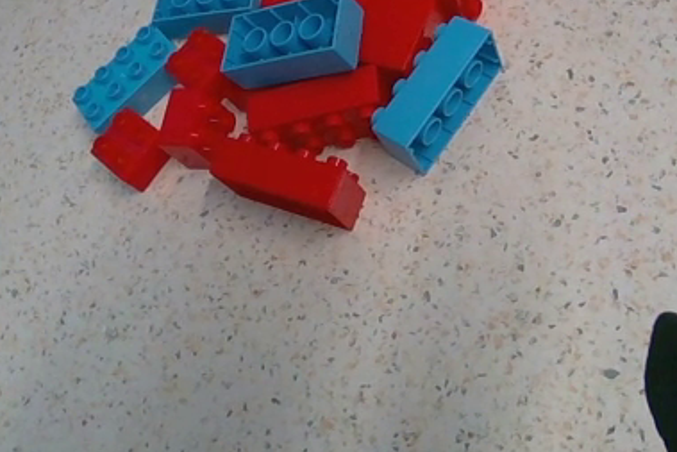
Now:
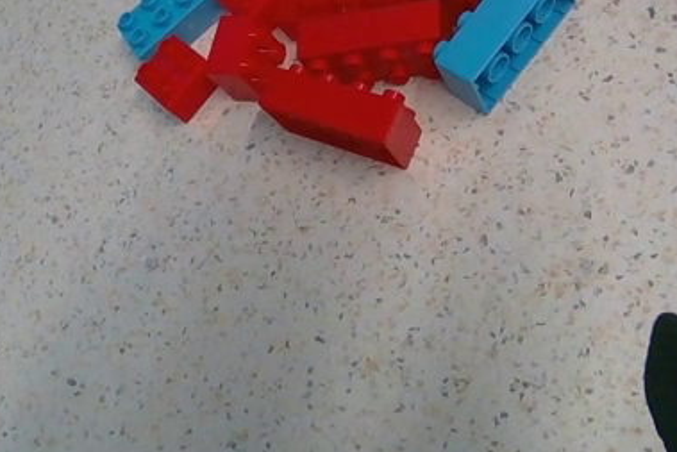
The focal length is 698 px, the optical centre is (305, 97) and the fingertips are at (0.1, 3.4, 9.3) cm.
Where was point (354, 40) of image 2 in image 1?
[299, 109]
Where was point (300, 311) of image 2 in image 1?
[257, 374]
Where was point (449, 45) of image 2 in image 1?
[385, 111]
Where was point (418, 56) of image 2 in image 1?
[362, 120]
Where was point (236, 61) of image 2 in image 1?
[188, 131]
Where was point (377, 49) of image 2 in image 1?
[322, 116]
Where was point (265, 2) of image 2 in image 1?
[214, 74]
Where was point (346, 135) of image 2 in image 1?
[293, 201]
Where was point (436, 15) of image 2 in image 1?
[375, 81]
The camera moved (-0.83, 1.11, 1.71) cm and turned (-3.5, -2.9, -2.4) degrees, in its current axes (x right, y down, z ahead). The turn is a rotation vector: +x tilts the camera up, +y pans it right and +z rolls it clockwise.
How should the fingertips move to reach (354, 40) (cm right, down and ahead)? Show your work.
Same point in image 1: (299, 109)
Lens distortion: small
Without the rotation = (299, 109) rotated by (3.5, 2.9, 2.4) degrees = (335, 67)
Parallax in y = 67 − 40 = 27 px
Pixels from centre = 67 − 97 = -30 px
Depth = (focal length × move down − pixels from centre × move ahead) / parallax = (698 × 1.11 − (-30) × 1.71) / 27 = (774.78 − (-51.3)) / 27 = 826.08 / 27 = 30.6 cm
Right of the camera = (x − centre x) × depth / focal length = (354 − 305) × 30.6 / 698 = 2.1 cm
Down from the camera = (y − centre y) × depth / focal length = (40 − 97) × 30.6 / 698 = -2.5 cm
Offset = (right, down, depth) − fingertips = (2.1, -2.5, 30.6) − (0.1, 3.4, 9.3) = (2.0, -5.9, 21.3) cm
Would the fingertips close on that exact spot? no
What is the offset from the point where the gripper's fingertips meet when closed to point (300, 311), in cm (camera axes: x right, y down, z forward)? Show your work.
Same point in image 1: (257, 374)
Lens distortion: small, but there's too little parallax to triangulate reliably
Depth ≈ 28.9 cm
Right of the camera = (x − centre x) × depth / focal length = (300 − 305) × 28.9 / 698 = -0.2 cm
Down from the camera = (y − centre y) × depth / focal length = (311 − 97) × 28.9 / 698 = 8.9 cm
Offset = (right, down, depth) − fingertips = (-0.2, 8.9, 28.9) − (0.1, 3.4, 9.3) = (-0.3, 5.5, 19.6) cm
Would the fingertips close on that exact spot? no
